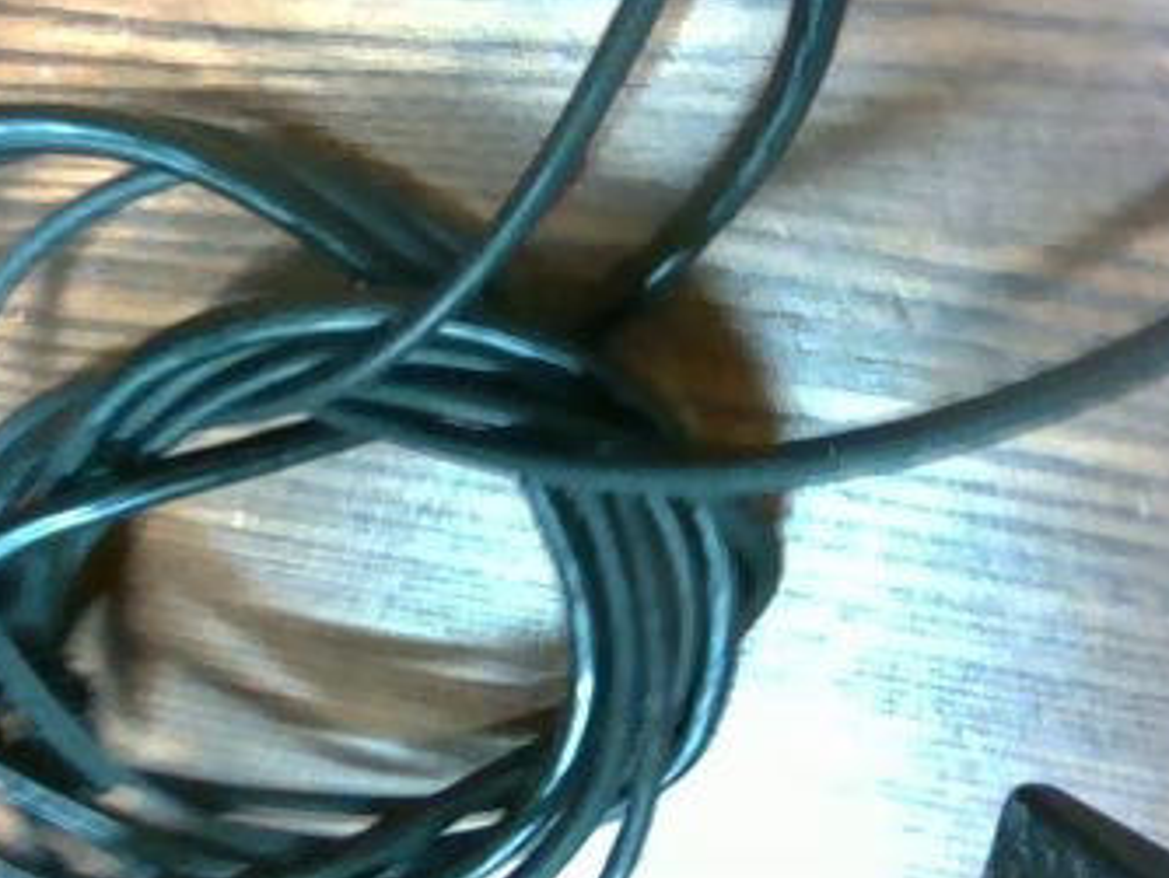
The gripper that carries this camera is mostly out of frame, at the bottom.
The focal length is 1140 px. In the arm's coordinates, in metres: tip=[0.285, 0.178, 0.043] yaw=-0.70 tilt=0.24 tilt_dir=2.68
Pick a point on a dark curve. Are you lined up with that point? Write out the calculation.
Dark curve: pixel (418, 369)
Where the gripper would land: (559, 548)
Error right in the picture ≈ -0.017 m
Error up in the picture ≈ 0.020 m
Picture right, in the arm's axes = (cos(yaw), sin(yaw)) = (cos(-0.70), sin(-0.70)) = (0.765, -0.644)
Picture up, in the arm's axes = (-sin(yaw), cos(yaw)) = (0.644, 0.765)
Move = error right × picture right + error up × picture up = -0.017 × (0.765, -0.644) + 0.020 × (0.644, 0.765) = (0.000, 0.026) m
Goal = tip + move = (0.285, 0.178) + (0.000, 0.026) = (0.285, 0.204) m
Distance to move = √(0.000² + 0.026²) = 0.026 m
Lined up (within 0.02 m)? 0.026 ≥ 0.02, so no
